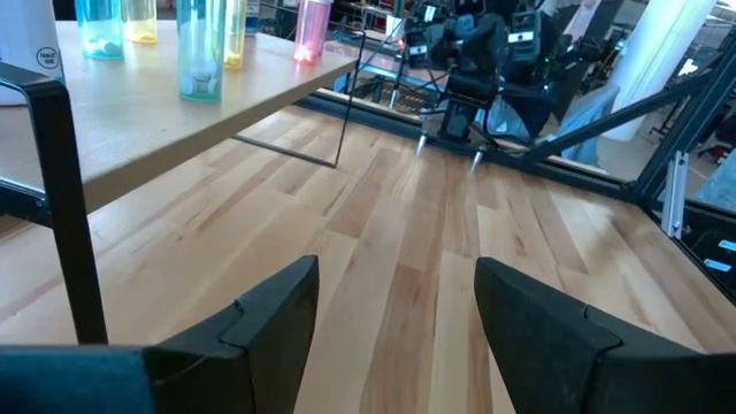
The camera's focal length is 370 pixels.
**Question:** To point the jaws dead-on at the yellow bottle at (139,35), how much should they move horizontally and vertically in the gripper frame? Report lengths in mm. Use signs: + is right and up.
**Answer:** [-192, 86]

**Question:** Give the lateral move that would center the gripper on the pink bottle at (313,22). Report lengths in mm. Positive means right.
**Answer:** -64

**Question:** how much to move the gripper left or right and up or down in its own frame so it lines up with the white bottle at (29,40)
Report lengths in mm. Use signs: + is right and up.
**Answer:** [-140, 68]

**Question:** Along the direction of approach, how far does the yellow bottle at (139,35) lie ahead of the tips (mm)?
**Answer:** 221

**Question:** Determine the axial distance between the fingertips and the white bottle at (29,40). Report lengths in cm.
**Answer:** 5.7

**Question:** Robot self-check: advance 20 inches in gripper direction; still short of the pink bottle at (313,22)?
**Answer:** no

